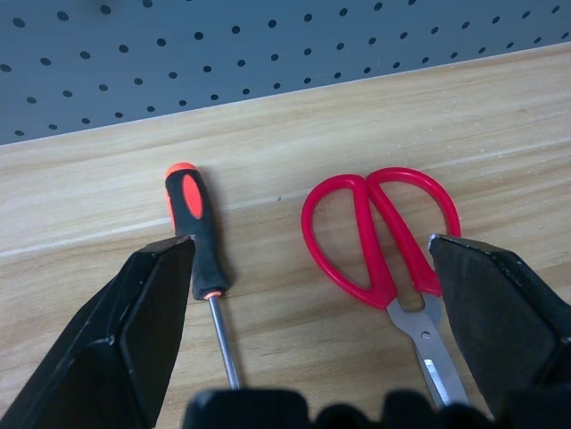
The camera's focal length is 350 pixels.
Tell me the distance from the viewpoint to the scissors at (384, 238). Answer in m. roughly 0.201 m
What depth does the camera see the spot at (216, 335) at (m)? roughly 0.179 m
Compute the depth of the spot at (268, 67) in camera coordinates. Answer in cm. roughly 25.3 cm
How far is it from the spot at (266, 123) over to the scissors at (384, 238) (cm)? roughly 12.0 cm
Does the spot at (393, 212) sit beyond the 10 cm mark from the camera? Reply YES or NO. YES
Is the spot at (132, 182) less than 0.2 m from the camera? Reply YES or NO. NO
